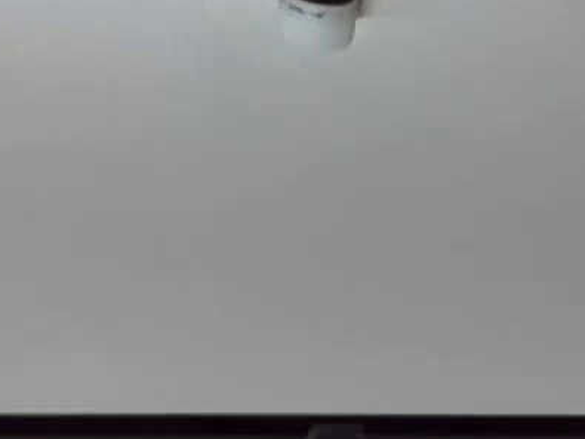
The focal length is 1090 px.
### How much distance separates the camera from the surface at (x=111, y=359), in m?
about 0.418 metres

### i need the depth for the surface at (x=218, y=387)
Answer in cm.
about 42.1 centimetres

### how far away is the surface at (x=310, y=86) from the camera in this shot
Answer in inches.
about 13.6 inches

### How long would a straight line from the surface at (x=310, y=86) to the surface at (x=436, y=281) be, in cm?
about 8.4 centimetres

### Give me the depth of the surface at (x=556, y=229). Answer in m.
about 0.363 metres

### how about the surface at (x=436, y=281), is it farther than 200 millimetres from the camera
yes

